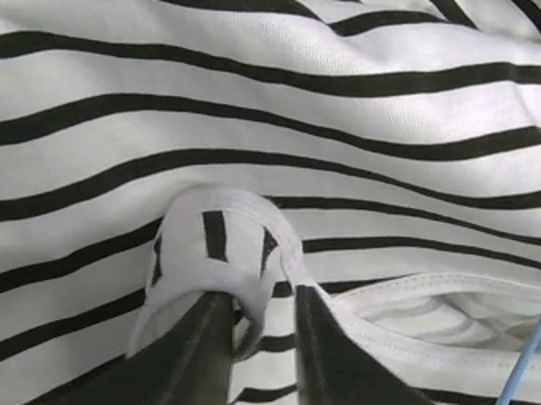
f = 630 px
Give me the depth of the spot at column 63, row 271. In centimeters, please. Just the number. 16.0
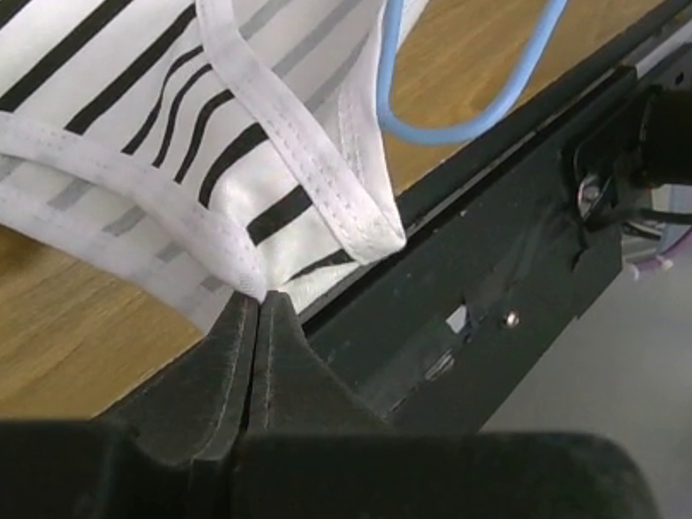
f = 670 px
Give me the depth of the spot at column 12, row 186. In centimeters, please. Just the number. 18.0
